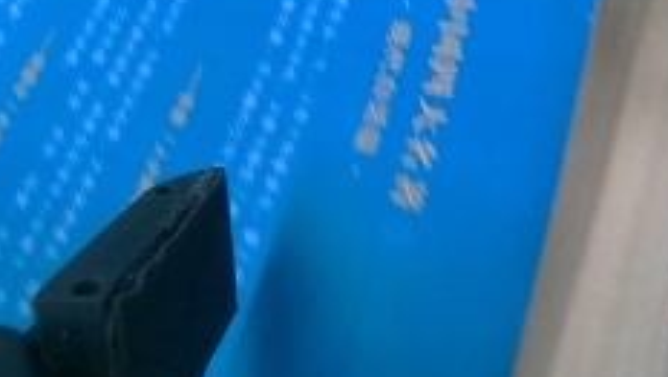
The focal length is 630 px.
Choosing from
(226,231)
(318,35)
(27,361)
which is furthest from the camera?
(318,35)

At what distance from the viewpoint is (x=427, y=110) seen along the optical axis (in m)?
0.13

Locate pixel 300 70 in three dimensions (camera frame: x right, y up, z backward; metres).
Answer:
(-0.007, 0.026, -0.138)

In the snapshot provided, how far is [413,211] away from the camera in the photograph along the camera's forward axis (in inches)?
4.94

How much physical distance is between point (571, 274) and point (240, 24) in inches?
3.81

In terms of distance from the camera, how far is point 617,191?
5.91 inches

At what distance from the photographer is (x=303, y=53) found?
13.9 centimetres

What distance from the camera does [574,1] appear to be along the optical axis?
13.0cm

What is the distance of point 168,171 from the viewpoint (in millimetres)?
136

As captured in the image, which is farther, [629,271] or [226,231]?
[629,271]

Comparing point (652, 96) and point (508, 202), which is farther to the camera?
point (652, 96)

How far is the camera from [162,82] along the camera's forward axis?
14.4 centimetres

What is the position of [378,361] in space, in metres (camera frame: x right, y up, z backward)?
(0.009, -0.033, -0.120)

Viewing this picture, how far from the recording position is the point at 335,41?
0.14 metres

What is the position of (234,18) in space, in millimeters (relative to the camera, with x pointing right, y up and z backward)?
(-22, 39, -145)

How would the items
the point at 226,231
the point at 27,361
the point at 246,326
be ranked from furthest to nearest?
the point at 246,326
the point at 226,231
the point at 27,361

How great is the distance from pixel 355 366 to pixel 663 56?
0.389 feet

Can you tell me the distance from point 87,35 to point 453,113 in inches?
3.43

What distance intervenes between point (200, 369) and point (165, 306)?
0.01 m

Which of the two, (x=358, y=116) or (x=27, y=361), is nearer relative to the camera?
(x=27, y=361)

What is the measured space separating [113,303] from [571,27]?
106 mm

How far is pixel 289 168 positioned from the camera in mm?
133

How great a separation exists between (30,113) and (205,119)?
41 millimetres
